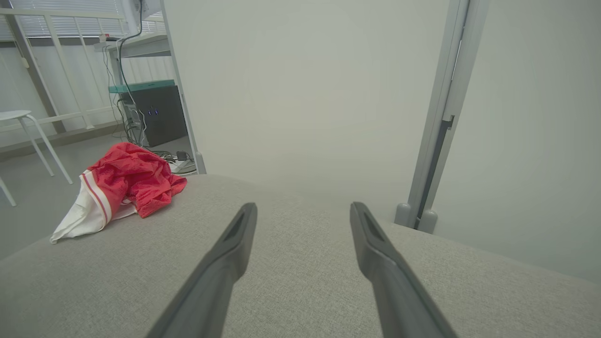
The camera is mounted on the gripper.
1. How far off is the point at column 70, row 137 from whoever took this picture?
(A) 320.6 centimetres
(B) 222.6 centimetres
(B)
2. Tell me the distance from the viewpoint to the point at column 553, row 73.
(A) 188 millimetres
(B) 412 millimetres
(B)
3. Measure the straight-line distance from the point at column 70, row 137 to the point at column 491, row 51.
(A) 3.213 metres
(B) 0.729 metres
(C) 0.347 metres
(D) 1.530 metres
(A)
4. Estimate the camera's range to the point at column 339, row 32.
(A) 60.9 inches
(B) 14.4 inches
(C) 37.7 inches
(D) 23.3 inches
(D)
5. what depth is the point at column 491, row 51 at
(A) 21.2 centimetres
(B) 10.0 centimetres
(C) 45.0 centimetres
(C)
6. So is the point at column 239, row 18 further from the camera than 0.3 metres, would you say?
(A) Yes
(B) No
(A)
